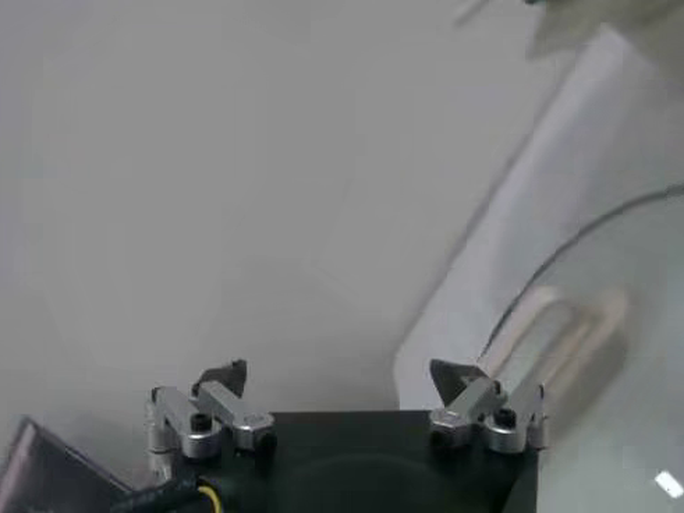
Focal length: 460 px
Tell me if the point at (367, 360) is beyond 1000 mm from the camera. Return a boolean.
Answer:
false
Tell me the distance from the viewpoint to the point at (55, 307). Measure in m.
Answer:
approximately 0.710 m
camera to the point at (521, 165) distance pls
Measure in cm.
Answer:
approximately 59.9 cm
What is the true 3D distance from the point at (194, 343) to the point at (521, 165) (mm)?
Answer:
approximately 542 mm
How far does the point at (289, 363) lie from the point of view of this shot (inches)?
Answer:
approximately 28.1 in
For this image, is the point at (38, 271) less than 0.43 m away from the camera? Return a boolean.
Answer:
false
